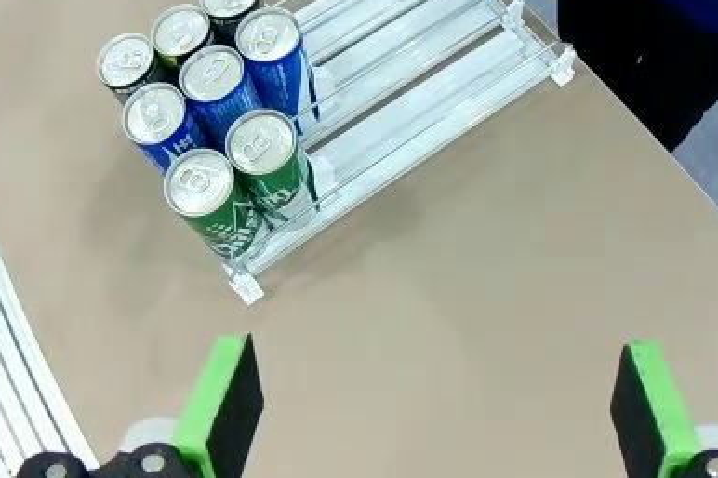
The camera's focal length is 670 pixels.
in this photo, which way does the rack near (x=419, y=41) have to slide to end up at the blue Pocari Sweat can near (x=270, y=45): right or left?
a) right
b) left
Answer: b
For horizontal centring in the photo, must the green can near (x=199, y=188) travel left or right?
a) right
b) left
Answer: a
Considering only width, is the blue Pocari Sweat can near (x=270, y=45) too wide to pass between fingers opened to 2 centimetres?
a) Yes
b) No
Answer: a
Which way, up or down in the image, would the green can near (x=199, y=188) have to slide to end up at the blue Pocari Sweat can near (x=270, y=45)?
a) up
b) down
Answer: a
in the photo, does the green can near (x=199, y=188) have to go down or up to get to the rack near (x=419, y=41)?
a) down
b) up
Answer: b
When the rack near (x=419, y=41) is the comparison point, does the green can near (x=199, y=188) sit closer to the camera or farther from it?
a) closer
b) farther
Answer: a
